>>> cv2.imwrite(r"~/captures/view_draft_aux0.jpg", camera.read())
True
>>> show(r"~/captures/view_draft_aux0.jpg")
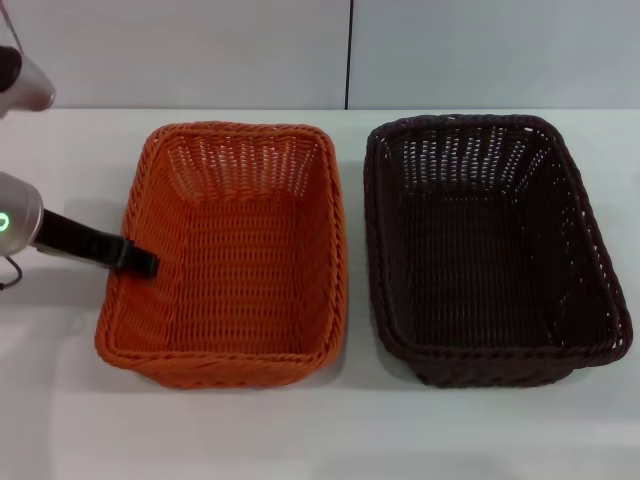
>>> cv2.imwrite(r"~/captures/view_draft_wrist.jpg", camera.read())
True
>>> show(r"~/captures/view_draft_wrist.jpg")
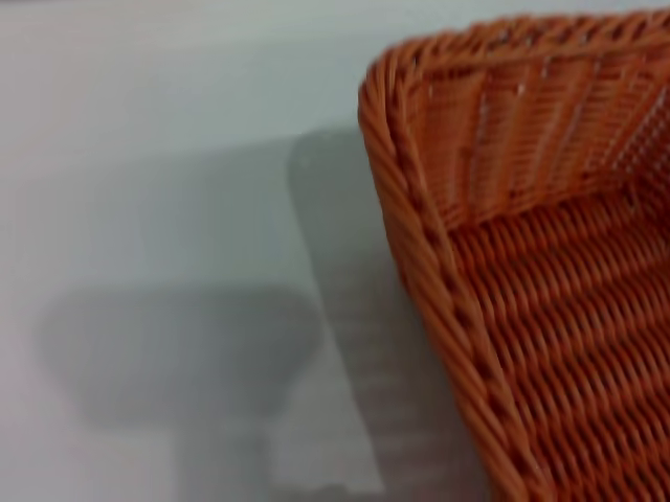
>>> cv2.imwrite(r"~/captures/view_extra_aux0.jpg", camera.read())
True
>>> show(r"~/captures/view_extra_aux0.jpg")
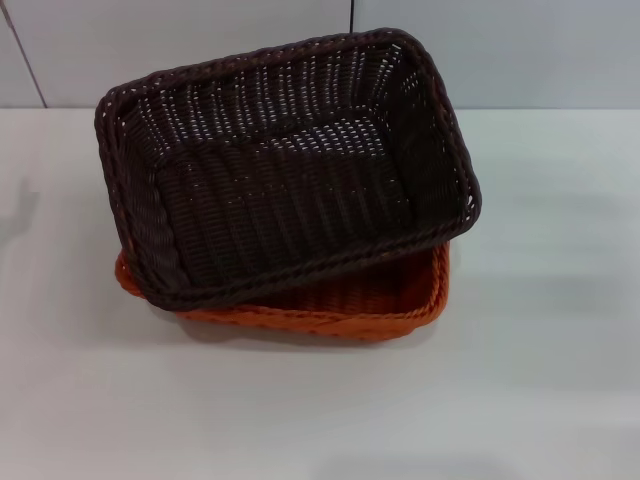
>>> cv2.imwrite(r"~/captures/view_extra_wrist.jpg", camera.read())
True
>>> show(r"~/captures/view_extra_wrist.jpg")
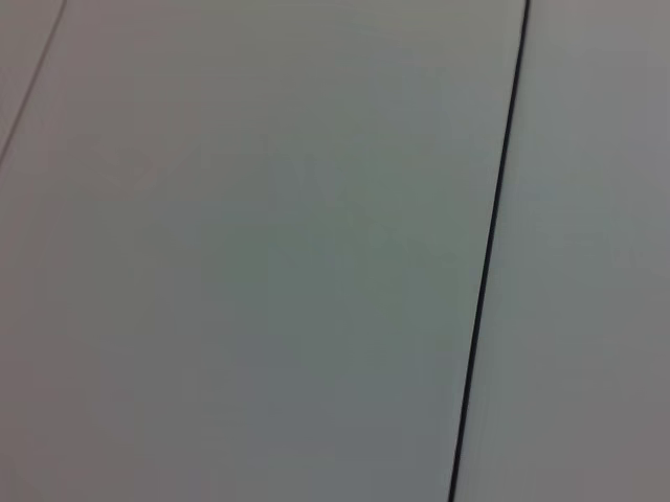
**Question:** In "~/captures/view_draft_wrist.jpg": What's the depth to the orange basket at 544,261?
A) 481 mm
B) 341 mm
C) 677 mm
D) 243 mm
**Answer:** B

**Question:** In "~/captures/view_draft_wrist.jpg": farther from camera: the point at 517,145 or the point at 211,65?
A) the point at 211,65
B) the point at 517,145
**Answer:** A

